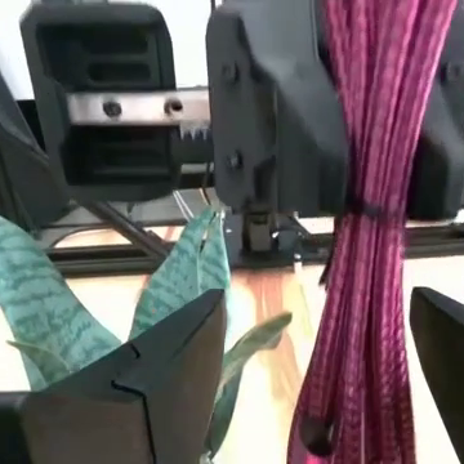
Compute the x-y correction (end-effector frame, no approach) needed to point the gripper at the plant located at [62, 340].
left: 4.7 inches and down: 2.6 inches

How far forward is the plant located at [62, 340], measured from the fingertips along where the gripper points?
approx. 3.0 inches

